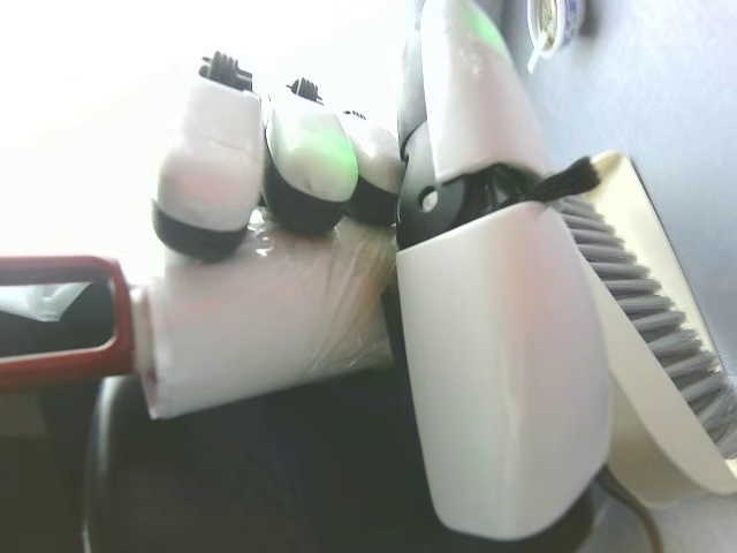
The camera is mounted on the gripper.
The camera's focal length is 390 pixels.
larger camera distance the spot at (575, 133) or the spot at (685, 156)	spot at (575, 133)
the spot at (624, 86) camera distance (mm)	199
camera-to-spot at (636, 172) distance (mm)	209
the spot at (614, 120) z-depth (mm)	214
